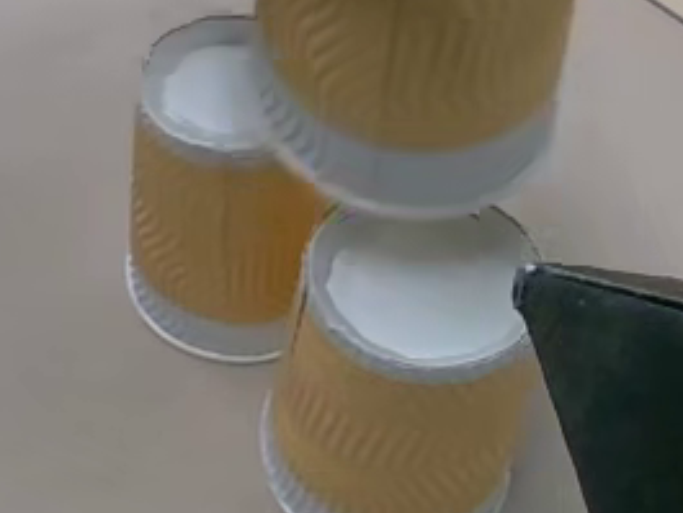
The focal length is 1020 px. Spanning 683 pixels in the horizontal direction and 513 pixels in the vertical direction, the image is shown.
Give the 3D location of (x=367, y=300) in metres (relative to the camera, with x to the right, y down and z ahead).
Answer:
(0.005, 0.009, 0.231)

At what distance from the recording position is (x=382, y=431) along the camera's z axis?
0.235m

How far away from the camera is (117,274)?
1.082 ft

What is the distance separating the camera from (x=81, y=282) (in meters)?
0.326

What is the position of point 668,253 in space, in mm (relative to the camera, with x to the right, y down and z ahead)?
(102, -1, 353)

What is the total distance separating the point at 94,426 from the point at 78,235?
7.3cm

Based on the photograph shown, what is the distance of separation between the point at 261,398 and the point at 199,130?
0.292 ft

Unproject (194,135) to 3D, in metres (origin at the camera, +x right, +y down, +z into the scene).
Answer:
(-0.038, -0.031, 0.257)

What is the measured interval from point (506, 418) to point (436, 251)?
42 millimetres

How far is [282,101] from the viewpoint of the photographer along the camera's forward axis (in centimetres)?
21.6

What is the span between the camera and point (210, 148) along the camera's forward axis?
0.254m

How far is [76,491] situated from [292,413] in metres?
0.071

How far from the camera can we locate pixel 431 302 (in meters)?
0.231

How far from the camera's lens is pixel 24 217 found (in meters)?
0.340

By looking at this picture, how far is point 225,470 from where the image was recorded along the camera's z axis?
0.291 m

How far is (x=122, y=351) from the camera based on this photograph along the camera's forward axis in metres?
0.312
